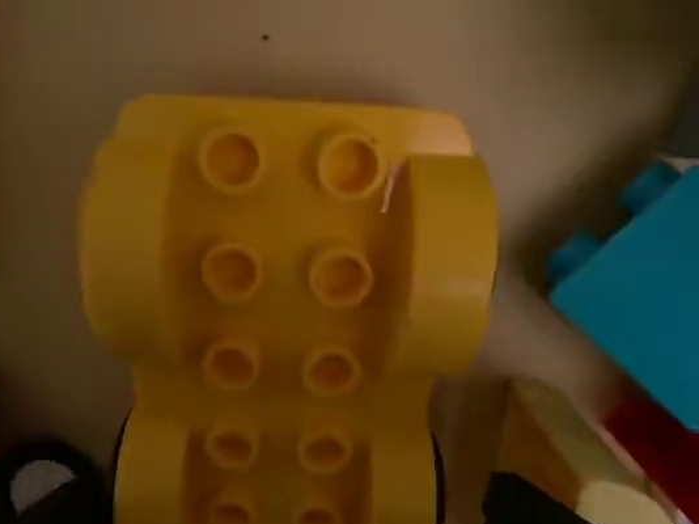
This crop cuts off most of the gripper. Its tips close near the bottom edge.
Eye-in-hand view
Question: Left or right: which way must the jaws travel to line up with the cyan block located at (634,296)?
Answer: My answer: right.

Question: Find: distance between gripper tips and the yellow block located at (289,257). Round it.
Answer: Approximately 5 centimetres.

